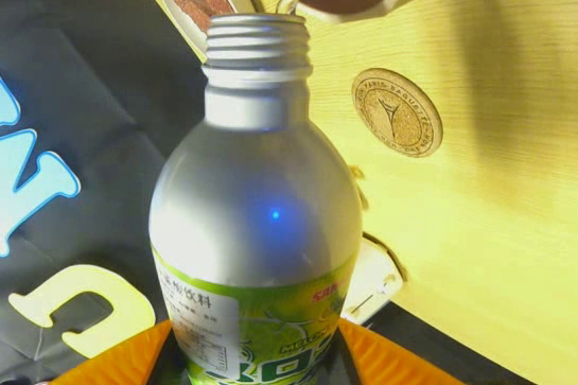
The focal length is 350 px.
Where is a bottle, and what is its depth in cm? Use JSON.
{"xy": [252, 224], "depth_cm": 7.8}
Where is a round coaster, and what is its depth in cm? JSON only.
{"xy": [399, 112], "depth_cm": 27.8}
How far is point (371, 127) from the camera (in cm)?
33.6
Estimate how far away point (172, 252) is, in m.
0.086
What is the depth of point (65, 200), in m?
0.611
